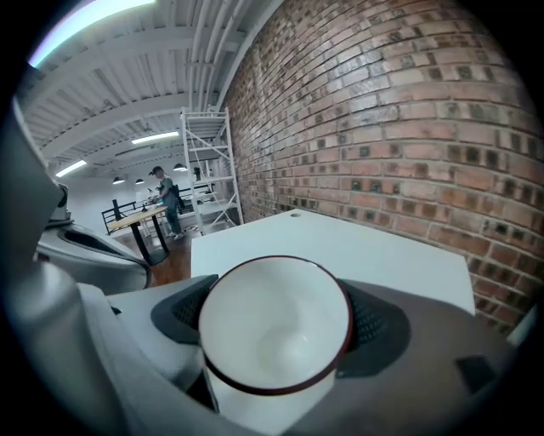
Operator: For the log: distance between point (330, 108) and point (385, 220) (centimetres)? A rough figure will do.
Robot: roughly 51 cm
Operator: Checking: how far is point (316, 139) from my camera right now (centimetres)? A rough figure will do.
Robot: It's roughly 54 cm from the lens.
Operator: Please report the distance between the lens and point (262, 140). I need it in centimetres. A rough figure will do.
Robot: The depth is 95 cm.
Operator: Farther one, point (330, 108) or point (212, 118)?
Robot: Point (212, 118).
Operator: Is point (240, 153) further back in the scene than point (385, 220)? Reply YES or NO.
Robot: YES
